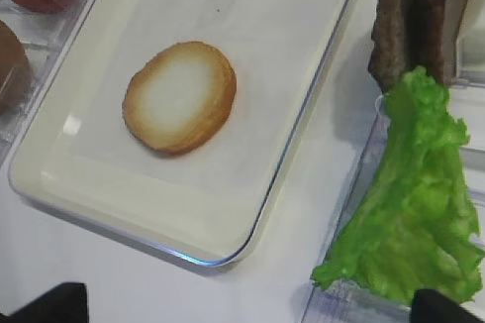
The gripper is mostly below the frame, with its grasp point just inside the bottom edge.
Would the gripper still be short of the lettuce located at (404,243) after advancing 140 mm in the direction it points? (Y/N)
N

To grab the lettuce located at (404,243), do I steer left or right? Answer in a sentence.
Relative to the gripper, the lettuce located at (404,243) is on the right.

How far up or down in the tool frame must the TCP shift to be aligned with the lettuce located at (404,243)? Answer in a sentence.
In the gripper frame, the vertical correction needed to align with the lettuce located at (404,243) is 33 mm down.

